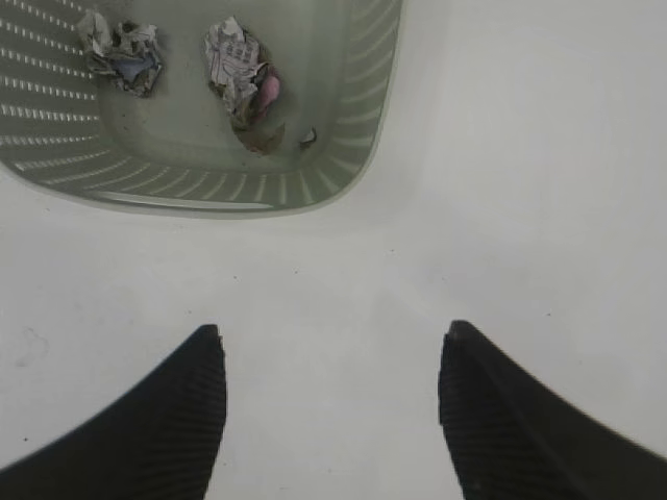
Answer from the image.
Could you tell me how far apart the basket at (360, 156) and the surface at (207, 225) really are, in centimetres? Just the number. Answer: 11.8
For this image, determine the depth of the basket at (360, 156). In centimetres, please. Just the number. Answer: 20.0
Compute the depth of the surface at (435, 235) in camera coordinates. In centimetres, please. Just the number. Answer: 29.0
